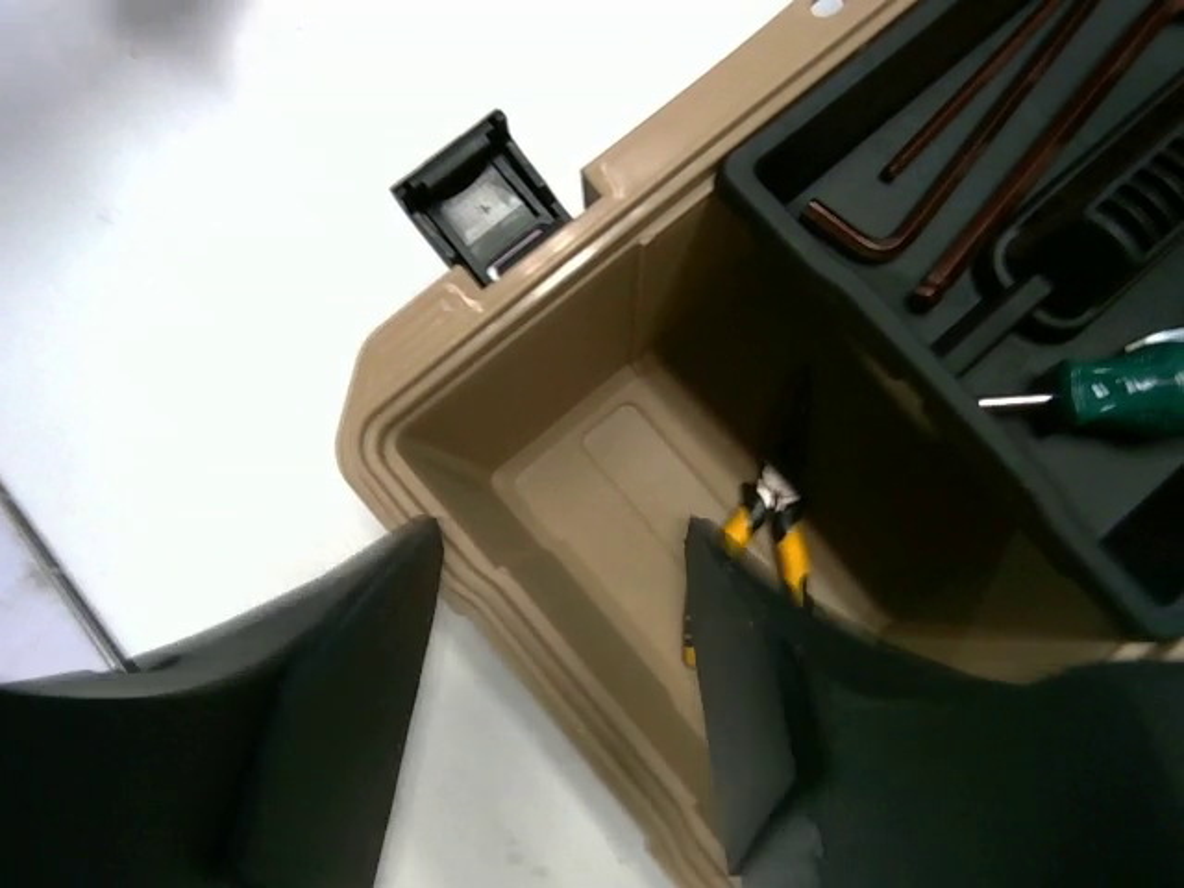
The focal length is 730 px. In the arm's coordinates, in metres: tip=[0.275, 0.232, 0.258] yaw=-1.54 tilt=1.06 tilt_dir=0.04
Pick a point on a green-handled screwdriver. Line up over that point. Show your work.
Green-handled screwdriver: pixel (1129, 393)
Where the gripper would land: (591, 561)
Gap right in the picture ≈ 0.187 m
Gap up in the picture ≈ 0.054 m
Picture right, in the arm's axes = (cos(yaw), sin(yaw)) = (cos(-1.54), sin(-1.54)) = (0.031, -1.000)
Picture up, in the arm's axes = (-sin(yaw), cos(yaw)) = (1.000, 0.031)
Move = gap right × picture right + gap up × picture up = 0.187 × (0.031, -1.000) + 0.054 × (1.000, 0.031) = (0.060, -0.185) m
New position = tip + move = (0.275, 0.232) + (0.060, -0.185) = (0.335, 0.047) m
Distance to move = √(0.060² + (-0.185)²) = 0.194 m
Lined up already (within 0.02 m)? 0.194 ≥ 0.02, so no
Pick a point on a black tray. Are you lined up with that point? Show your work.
Black tray: pixel (1099, 500)
Where the gripper would land: (591, 561)
Gap right in the picture ≈ 0.190 m
Gap up in the picture ≈ 0.020 m
Picture right, in the arm's axes = (cos(yaw), sin(yaw)) = (cos(-1.54), sin(-1.54)) = (0.031, -1.000)
Picture up, in the arm's axes = (-sin(yaw), cos(yaw)) = (1.000, 0.031)
Move = gap right × picture right + gap up × picture up = 0.190 × (0.031, -1.000) + 0.020 × (1.000, 0.031) = (0.026, -0.189) m
New position = tip + move = (0.275, 0.232) + (0.026, -0.189) = (0.301, 0.043) m
Distance to move = √(0.026² + (-0.189)²) = 0.191 m
Lined up (within 0.02 m)? 0.191 ≥ 0.02, so no
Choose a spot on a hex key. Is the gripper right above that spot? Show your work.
Hex key: pixel (870, 248)
Where the gripper would land: (591, 561)
Gap right in the picture ≈ 0.109 m
Gap up in the picture ≈ 0.115 m
Picture right, in the arm's axes = (cos(yaw), sin(yaw)) = (cos(-1.54), sin(-1.54)) = (0.031, -1.000)
Picture up, in the arm's axes = (-sin(yaw), cos(yaw)) = (1.000, 0.031)
Move = gap right × picture right + gap up × picture up = 0.109 × (0.031, -1.000) + 0.115 × (1.000, 0.031) = (0.118, -0.105) m
New position = tip + move = (0.275, 0.232) + (0.118, -0.105) = (0.393, 0.127) m
Distance to move = √(0.118² + (-0.105)²) = 0.158 m
Lined up (within 0.02 m)? 0.158 ≥ 0.02, so no
